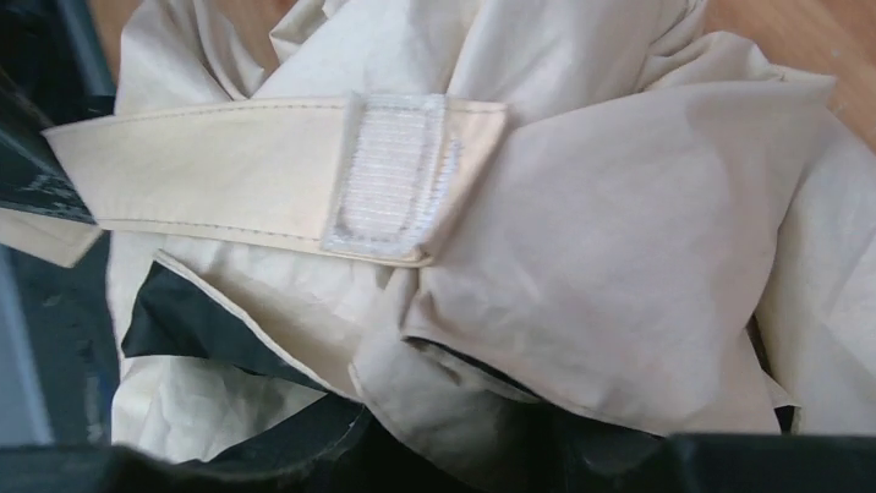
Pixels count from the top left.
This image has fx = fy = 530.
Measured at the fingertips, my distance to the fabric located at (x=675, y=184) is 0.078 metres.
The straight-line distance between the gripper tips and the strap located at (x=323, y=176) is 0.069 metres.
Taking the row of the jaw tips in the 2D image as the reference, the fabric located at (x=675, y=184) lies above it.
